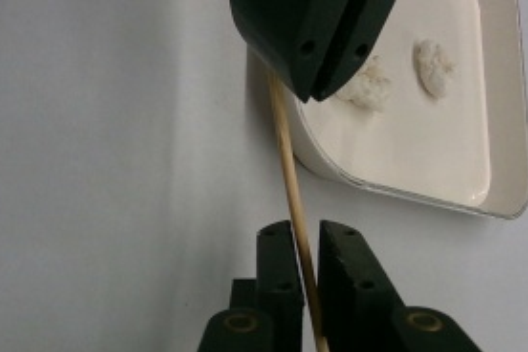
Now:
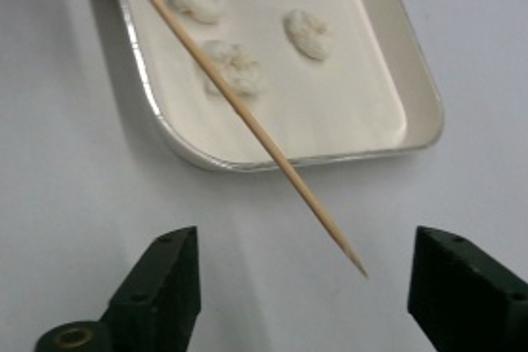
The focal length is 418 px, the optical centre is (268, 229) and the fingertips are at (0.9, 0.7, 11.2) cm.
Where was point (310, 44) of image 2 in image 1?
[434, 80]
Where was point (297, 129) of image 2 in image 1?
[399, 158]
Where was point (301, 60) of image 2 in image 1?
[419, 91]
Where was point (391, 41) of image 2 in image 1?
[501, 102]
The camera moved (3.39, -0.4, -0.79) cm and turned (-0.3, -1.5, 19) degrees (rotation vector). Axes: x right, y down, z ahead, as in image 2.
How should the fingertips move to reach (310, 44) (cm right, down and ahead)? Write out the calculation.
Same point in image 1: (434, 80)
Lens distortion: small
With the camera's turn undone = (434, 80) rotated by (0.3, 1.5, -19) degrees = (388, 28)
Disparity in x = 388 - 310 = 78 px
Pixels from centre = 388 - 268 = 120 px
Depth = (focal length * move right - pixels from centre * move ahead) / disparity = (418 * 3.39 - 120 * (-0.79)) / 78 = (1417.02 - (-94.8)) / 78 = 1511.82 / 78 = 19.4 cm
Right of the camera = (x - centre x) * depth / focal length = (310 - 268) * 19.4 / 418 = 1.9 cm
Down from the camera = (y - centre y) * depth / focal length = (44 - 229) * 19.4 / 418 = -8.6 cm
Offset = (right, down, depth) - fingertips = (1.9, -8.6, 19.4) - (0.9, 0.7, 11.2) = (1.0, -9.3, 8.2) cm
Between the fingers? no
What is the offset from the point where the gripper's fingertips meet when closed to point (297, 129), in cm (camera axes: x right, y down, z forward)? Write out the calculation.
Same point in image 1: (399, 158)
Lens distortion: small
With the camera's turn undone = (399, 158) rotated by (0.3, 1.5, -19) degrees = (380, 114)
Disparity in x = 380 - 297 = 83 px
Pixels from centre = 380 - 268 = 112 px
Depth = (focal length * move right - pixels from centre * move ahead) / disparity = (418 * 3.39 - 112 * (-0.79)) / 83 = (1417.02 - (-88.48)) / 83 = 1505.5 / 83 = 18.1 cm
Right of the camera = (x - centre x) * depth / focal length = (297 - 268) * 18.1 / 418 = 1.3 cm
Down from the camera = (y - centre y) * depth / focal length = (129 - 229) * 18.1 / 418 = -4.3 cm
Offset = (right, down, depth) - fingertips = (1.3, -4.3, 18.1) - (0.9, 0.7, 11.2) = (0.4, -5.0, 6.9) cm
Between the fingers? no
